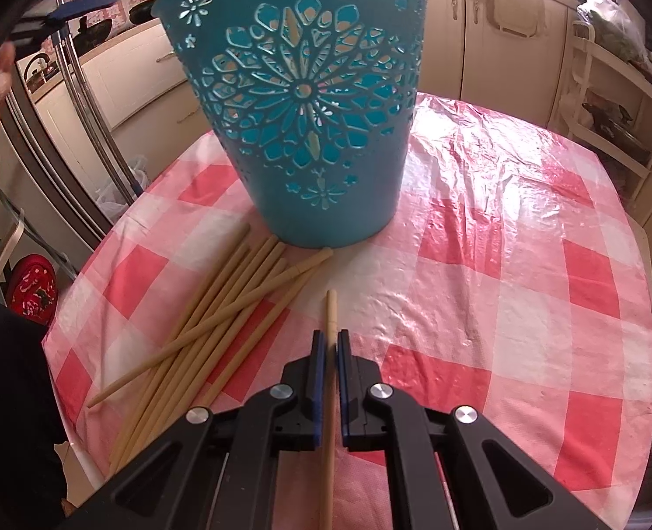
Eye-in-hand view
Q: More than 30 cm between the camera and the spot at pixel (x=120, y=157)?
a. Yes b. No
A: a
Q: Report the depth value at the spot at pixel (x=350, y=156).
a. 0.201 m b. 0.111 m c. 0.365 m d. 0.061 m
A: b
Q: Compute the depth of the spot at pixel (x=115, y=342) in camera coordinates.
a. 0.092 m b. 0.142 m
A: b
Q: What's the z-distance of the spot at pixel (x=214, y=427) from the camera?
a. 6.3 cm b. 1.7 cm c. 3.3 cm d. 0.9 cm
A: a
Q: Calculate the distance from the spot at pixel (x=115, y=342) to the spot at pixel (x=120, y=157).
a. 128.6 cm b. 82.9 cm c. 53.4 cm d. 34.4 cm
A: c
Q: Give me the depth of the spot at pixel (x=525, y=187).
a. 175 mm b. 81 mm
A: a
